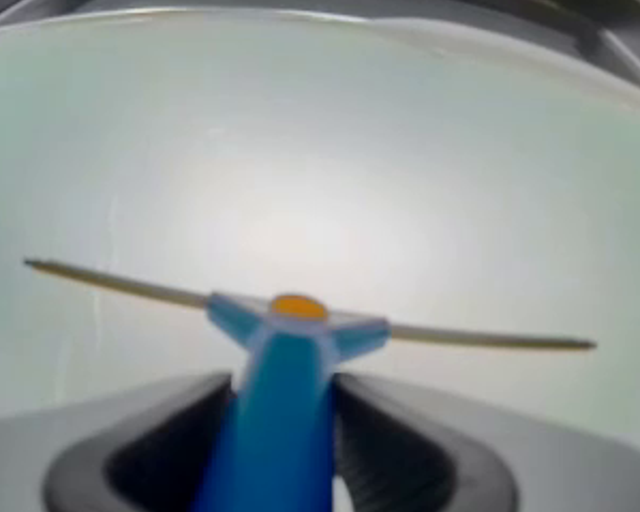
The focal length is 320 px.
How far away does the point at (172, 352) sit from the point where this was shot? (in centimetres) 16.4
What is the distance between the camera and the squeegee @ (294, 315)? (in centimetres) 12.4
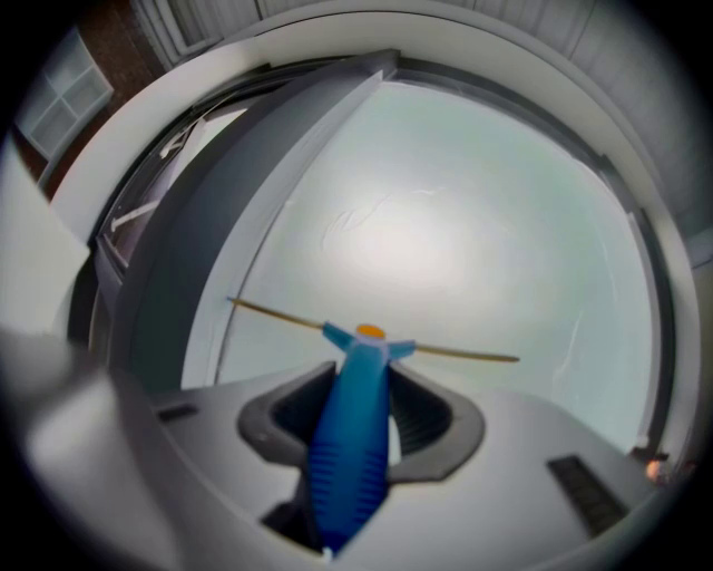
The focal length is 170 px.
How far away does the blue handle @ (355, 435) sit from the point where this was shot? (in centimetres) 6.2
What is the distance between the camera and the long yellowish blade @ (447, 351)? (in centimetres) 16.6
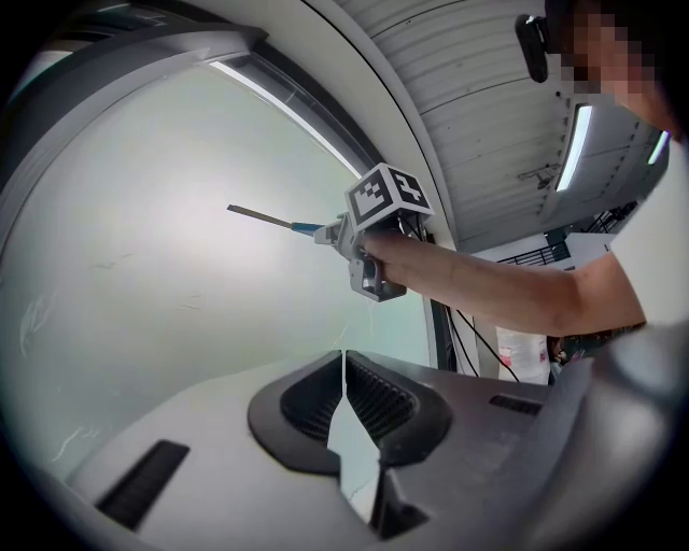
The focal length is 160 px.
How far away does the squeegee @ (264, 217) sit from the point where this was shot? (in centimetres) 29.2
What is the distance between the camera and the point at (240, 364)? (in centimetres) 19.8
